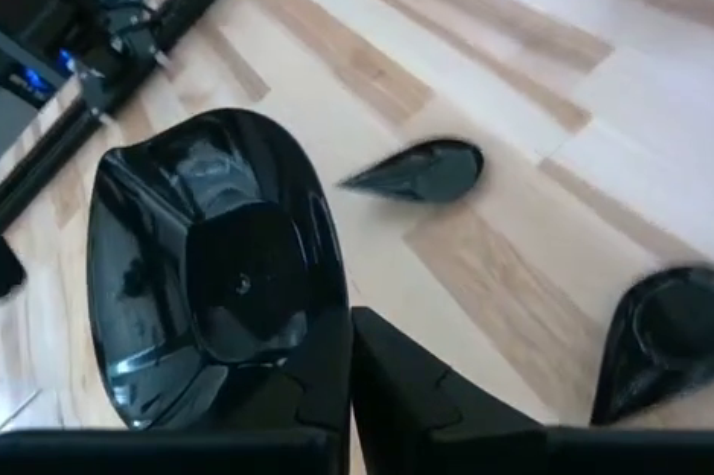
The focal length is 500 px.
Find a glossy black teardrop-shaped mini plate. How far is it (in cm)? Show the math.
Location: (684, 334)
Endpoints: (641, 282), (685, 390)
Apparent span = √((685 - 641)² + (390 - 282)²) = 117 px
Real span ≈ 5.2 cm
Distance from the camera = focal length · real span / apparent span = 500 · 5.2 / 117 = 22.2 cm
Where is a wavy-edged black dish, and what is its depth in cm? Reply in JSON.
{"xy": [216, 270], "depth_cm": 15.6}
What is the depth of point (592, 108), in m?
0.300
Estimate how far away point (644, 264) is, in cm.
25.3
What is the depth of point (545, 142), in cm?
30.8
